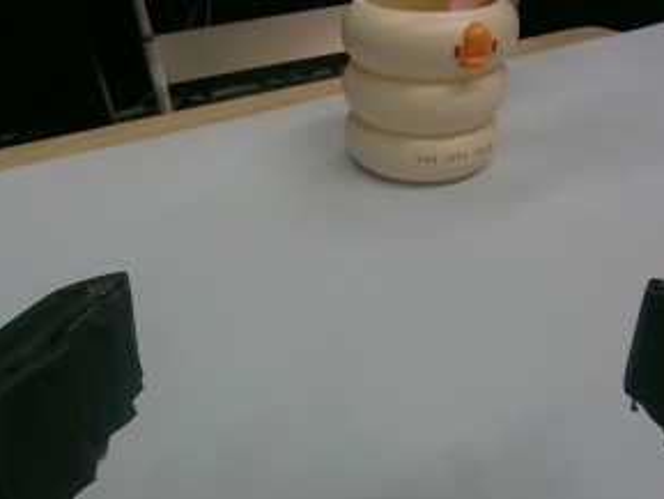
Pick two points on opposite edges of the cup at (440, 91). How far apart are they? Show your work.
Real size ≈ 9.3 cm
Endpoints: (345, 91), (504, 91)
Size in pixels = 504 - 345 = 159 px
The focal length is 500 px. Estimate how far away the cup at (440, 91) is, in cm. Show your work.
Depth = focal length * real size / size in pixels = 500 * 9.3 / 159 = 29.2 cm
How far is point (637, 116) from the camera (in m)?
0.388
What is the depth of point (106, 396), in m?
0.076
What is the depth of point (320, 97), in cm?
48.6
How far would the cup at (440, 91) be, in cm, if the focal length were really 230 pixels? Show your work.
Depth = focal length * real size / size in pixels = 230 * 9.3 / 159 = 13.5 cm
